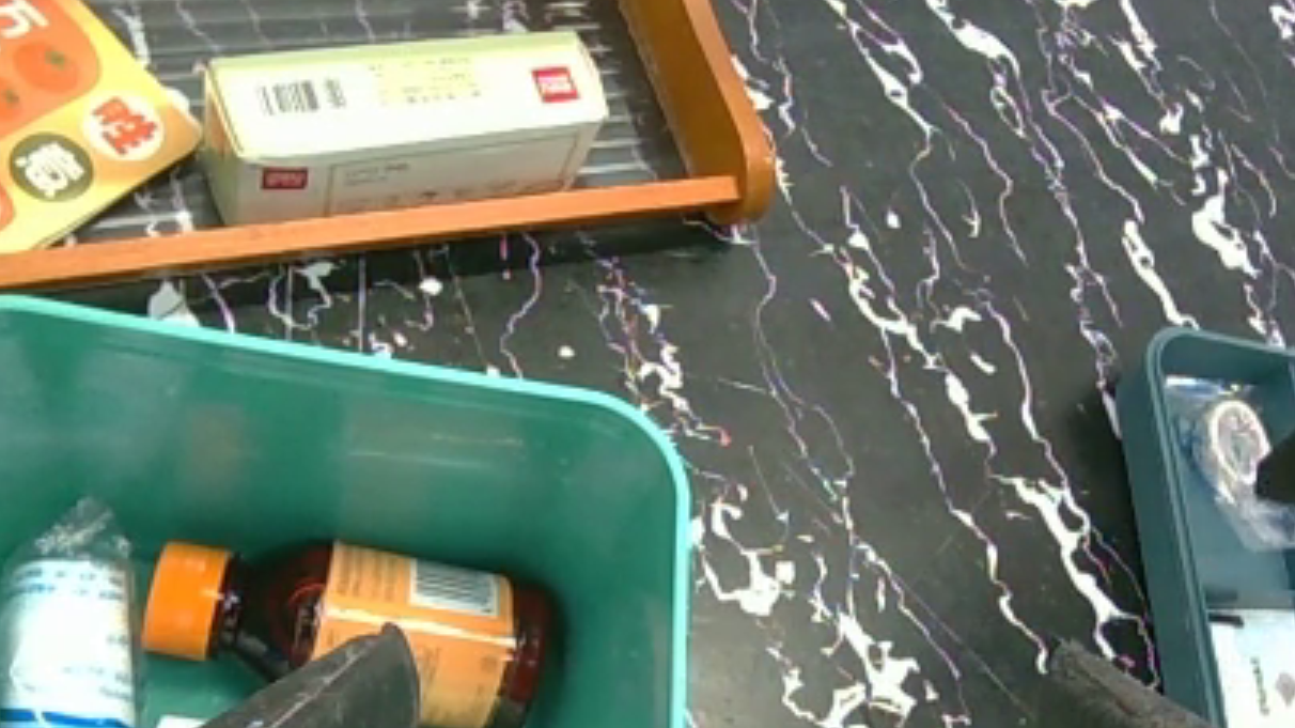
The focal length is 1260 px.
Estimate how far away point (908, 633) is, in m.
0.428
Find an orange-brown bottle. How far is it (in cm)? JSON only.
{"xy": [283, 610], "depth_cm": 31.2}
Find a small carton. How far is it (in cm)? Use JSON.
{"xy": [395, 123], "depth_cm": 36.1}
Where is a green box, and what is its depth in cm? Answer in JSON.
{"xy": [4, 408], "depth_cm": 26.1}
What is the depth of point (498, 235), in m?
0.428
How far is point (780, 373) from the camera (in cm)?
45.0
